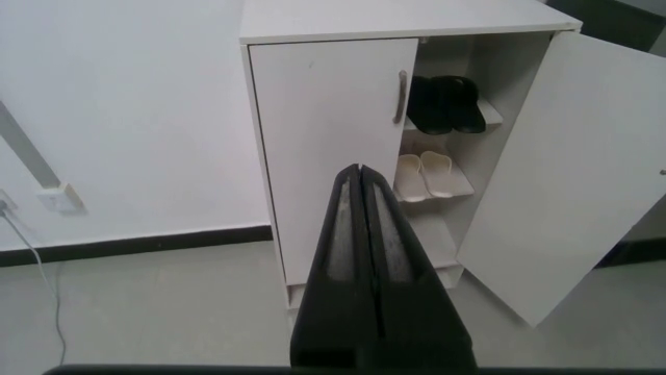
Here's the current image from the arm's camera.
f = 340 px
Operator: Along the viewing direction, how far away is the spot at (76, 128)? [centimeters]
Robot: 77.9 centimeters
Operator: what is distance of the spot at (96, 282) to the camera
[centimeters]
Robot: 102.3 centimeters
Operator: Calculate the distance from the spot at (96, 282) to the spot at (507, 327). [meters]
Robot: 1.223 meters
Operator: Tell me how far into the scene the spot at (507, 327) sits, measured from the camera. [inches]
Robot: 37.6 inches
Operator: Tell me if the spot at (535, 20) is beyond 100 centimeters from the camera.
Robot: Nope
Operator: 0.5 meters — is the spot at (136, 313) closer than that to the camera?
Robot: Nope
